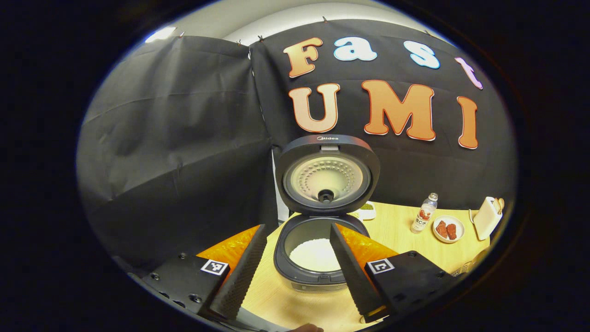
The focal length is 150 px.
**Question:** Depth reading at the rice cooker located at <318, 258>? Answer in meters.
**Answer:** It's about 0.333 metres away.

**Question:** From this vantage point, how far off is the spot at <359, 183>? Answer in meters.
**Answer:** The depth is 0.311 metres.

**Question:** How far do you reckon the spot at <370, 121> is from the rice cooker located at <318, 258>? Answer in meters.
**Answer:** Roughly 0.659 metres.

